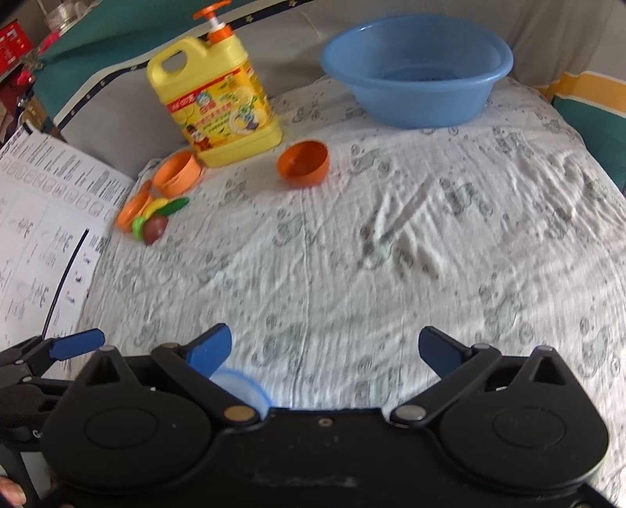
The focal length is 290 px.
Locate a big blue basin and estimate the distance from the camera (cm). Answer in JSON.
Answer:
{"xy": [417, 68], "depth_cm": 42.6}

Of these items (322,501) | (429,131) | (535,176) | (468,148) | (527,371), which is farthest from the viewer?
(429,131)

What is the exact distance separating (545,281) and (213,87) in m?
0.459

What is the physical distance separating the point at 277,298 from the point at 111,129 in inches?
25.98

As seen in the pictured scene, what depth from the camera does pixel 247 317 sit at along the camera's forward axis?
0.923ft

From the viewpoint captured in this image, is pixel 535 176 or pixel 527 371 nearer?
pixel 527 371

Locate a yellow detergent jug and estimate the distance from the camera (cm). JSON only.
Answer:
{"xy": [217, 104], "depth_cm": 36.1}

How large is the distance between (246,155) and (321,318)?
31.3 centimetres

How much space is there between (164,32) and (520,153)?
0.677 m

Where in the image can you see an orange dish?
(133, 211)

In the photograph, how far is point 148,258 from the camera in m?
0.397

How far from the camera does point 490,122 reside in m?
0.324

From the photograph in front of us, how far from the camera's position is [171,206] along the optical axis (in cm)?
42.8

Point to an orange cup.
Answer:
(176, 172)

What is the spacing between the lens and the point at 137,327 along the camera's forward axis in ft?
1.067

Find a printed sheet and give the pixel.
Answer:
[35, 242]

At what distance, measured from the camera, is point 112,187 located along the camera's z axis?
60.4cm

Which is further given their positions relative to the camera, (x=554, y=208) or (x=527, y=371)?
(x=554, y=208)

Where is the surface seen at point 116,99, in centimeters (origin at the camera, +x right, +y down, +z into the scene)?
(-47.9, -36.9, 46.8)

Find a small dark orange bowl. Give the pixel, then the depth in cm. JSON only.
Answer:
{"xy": [303, 162], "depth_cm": 36.7}

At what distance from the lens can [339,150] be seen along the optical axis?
37.3 cm

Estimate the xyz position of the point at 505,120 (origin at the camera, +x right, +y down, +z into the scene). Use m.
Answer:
(0.256, -0.194, 0.318)

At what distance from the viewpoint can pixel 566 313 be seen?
17.9 cm
